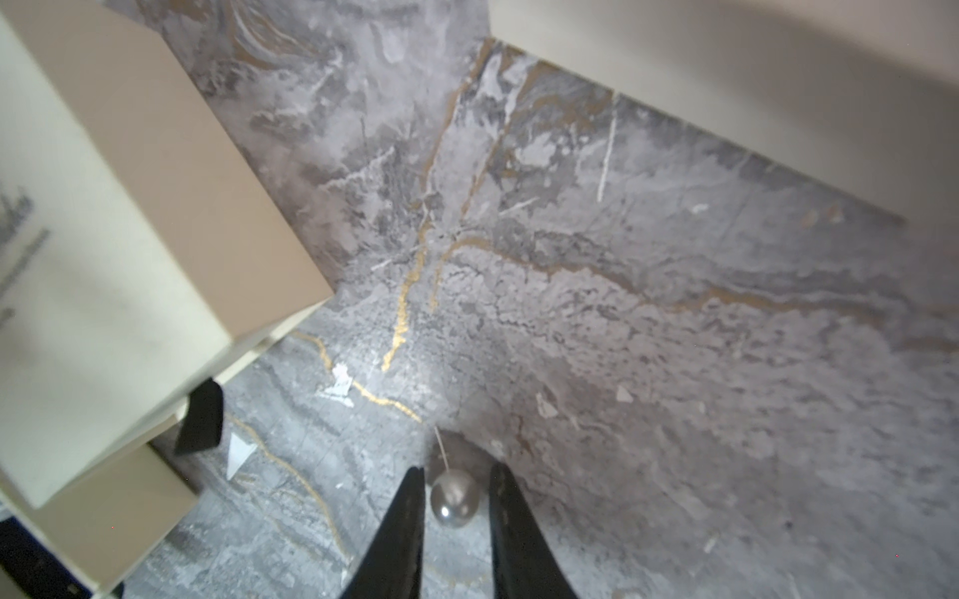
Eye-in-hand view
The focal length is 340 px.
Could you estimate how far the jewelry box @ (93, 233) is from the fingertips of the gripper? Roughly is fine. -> The separation between the fingertips and the jewelry box @ (93, 233) measures 10 cm.
